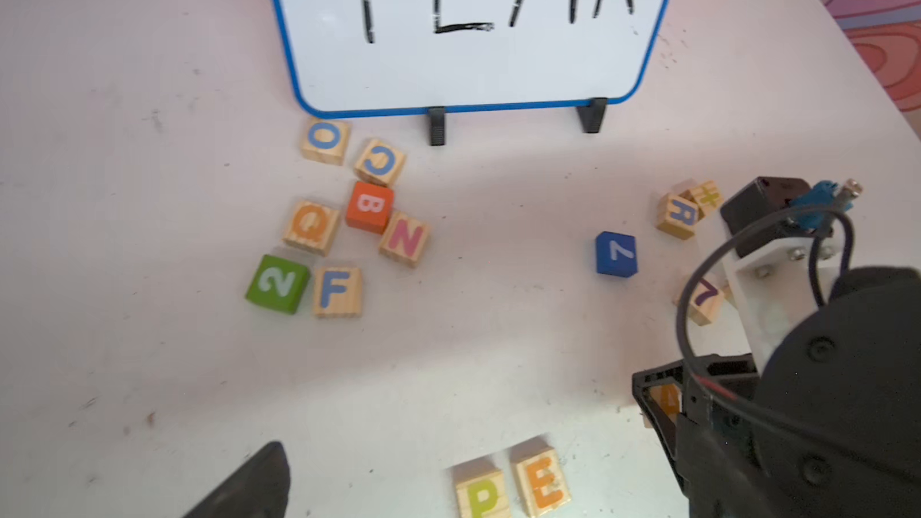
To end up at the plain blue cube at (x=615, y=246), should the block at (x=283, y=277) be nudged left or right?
Right

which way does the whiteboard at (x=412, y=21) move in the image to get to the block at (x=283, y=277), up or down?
Down

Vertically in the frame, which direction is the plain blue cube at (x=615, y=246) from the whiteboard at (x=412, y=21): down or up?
Down

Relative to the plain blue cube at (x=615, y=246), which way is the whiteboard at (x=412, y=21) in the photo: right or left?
Left

